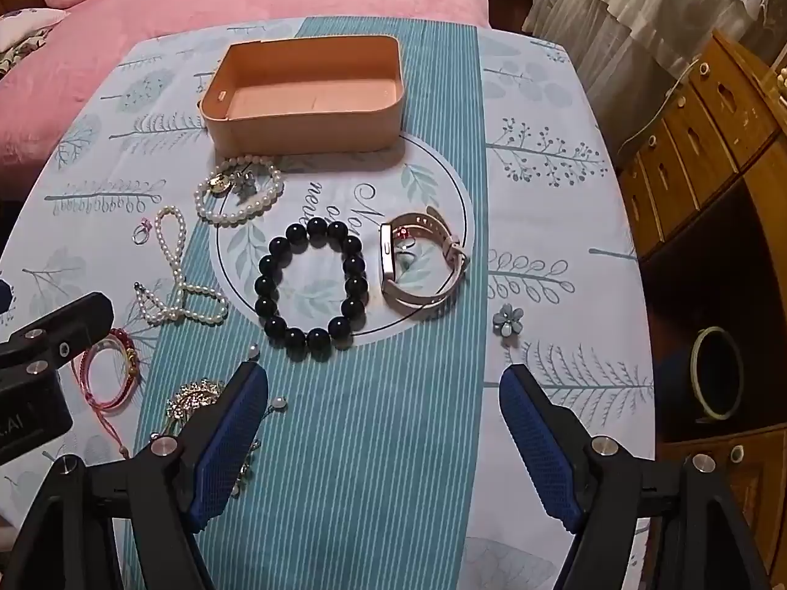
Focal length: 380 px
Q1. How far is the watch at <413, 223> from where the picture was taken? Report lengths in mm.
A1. 273 millimeters

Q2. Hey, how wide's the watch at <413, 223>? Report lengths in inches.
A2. 2.3 inches

